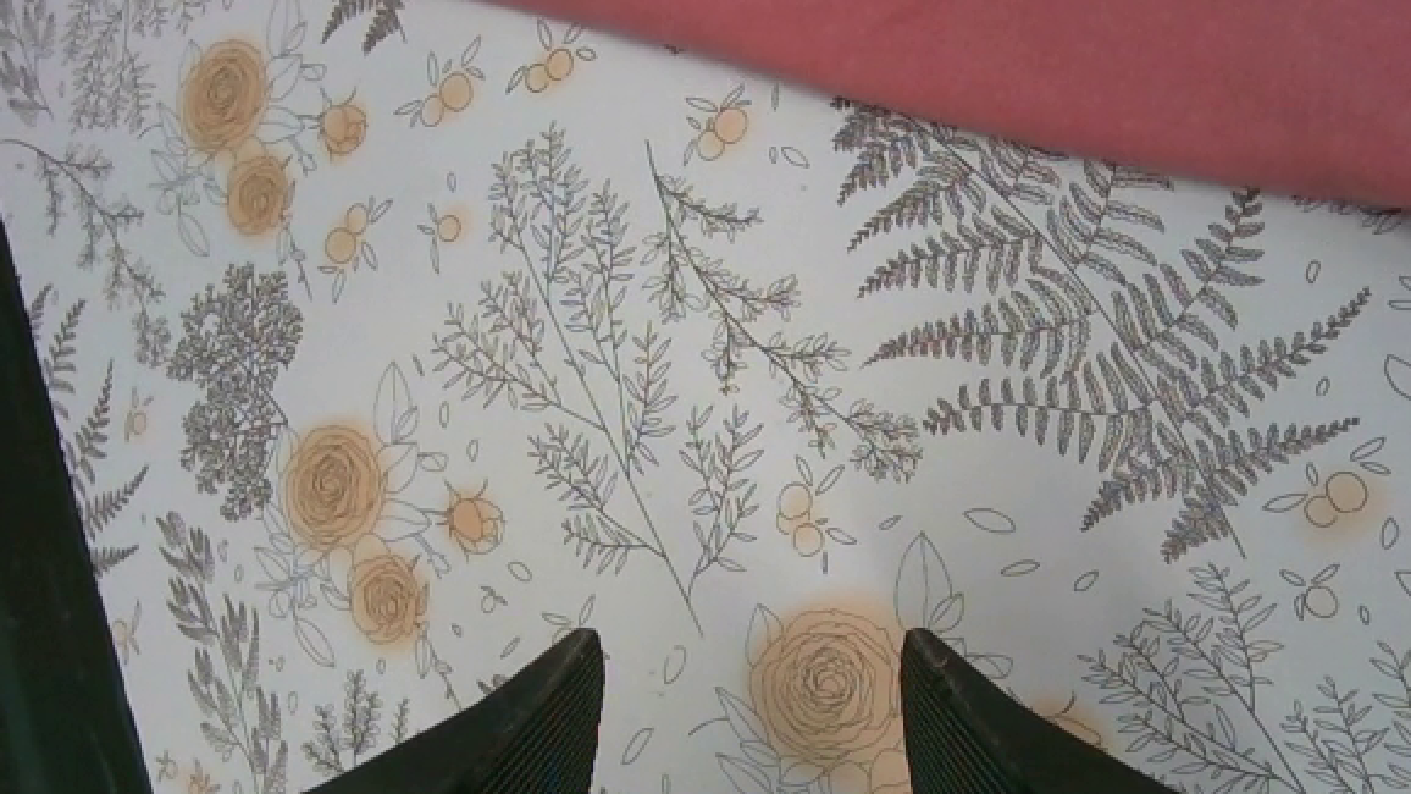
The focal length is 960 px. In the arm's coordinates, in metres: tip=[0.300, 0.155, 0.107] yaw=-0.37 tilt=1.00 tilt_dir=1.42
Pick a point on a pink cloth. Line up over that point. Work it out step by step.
Pink cloth: at (1319, 64)
Spot straight below the gripper: (879, 639)
Gap right in the image: about 0.101 m
Gap up in the image: about 0.126 m
Image right, in the arm's axes = (cos(yaw), sin(yaw)) = (cos(-0.37), sin(-0.37)) = (0.932, -0.362)
Image up, in the arm's axes = (-sin(yaw), cos(yaw)) = (0.362, 0.932)
Move = gap right * image right + gap up * image up = 0.101 * (0.932, -0.362) + 0.126 * (0.362, 0.932) = (0.140, 0.081) m
New position = tip + move = (0.300, 0.155) + (0.140, 0.081) = (0.440, 0.236) m
Distance to move = sqrt(0.140^2 + 0.081^2) = 0.162 m
Lined up to begin with (within 0.02 m)? 0.162 >= 0.02, so no
